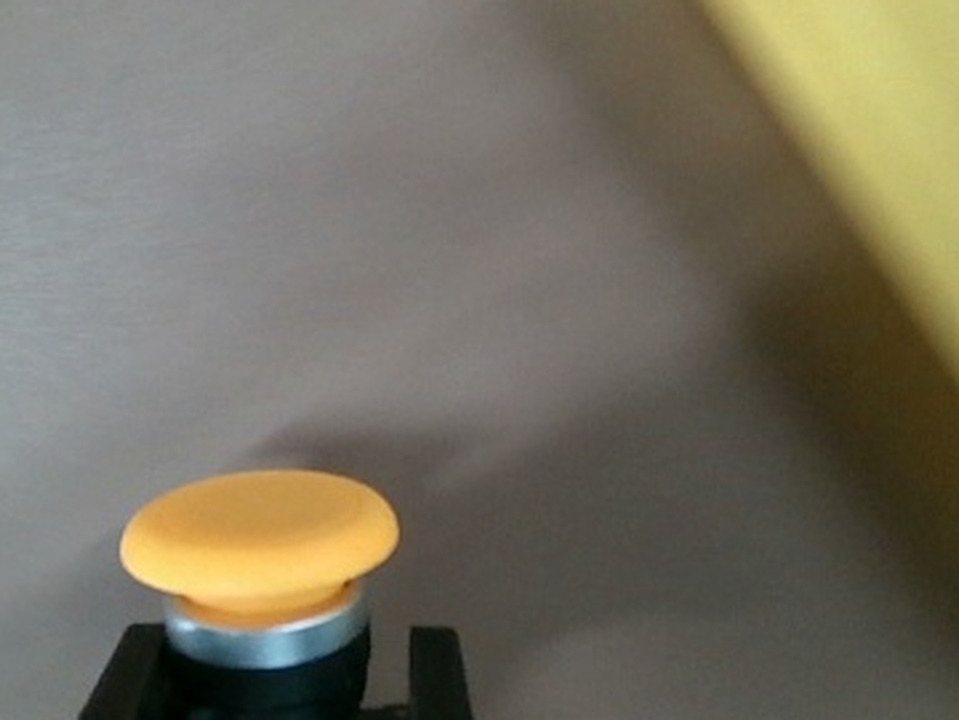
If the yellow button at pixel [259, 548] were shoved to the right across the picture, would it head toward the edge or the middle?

The middle.

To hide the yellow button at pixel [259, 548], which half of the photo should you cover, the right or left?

Left.

